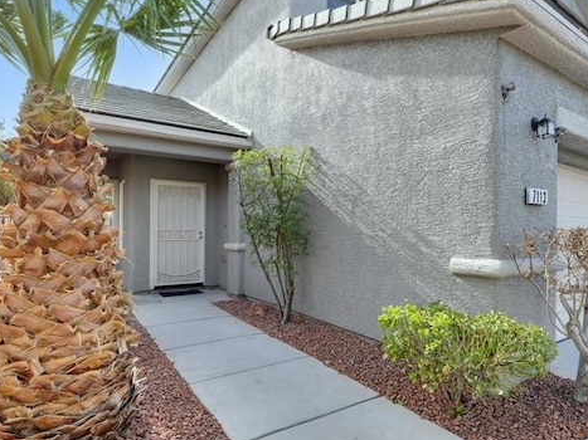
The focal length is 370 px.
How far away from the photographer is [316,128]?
6.67 meters

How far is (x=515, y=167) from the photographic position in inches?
163

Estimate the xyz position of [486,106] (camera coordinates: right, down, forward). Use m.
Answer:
(2.21, -1.31, 4.05)

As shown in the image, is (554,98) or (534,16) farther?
(554,98)

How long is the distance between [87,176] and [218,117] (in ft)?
26.2

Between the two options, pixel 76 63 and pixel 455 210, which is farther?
pixel 455 210

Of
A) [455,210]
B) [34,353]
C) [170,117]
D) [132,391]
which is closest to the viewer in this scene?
[34,353]

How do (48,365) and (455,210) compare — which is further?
(455,210)

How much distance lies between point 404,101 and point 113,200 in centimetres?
854

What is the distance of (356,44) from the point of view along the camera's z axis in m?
5.84

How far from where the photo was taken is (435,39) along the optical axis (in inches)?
185

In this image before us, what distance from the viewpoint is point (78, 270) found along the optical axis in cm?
291

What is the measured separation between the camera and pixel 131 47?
4.20 meters

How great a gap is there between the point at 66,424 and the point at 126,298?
96 centimetres

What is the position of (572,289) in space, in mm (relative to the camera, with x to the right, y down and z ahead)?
(2730, 684, 3311)

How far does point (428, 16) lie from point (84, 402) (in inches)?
204

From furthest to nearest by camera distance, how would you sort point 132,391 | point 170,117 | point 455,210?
point 170,117 > point 455,210 > point 132,391

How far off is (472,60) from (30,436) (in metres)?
5.40

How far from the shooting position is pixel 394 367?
454 cm

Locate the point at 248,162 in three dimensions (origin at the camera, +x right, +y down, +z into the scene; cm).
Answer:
(-78, -103, 687)

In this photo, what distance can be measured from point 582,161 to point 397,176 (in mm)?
3397

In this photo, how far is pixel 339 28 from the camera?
5825 millimetres

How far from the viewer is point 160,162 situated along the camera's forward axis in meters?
10.0
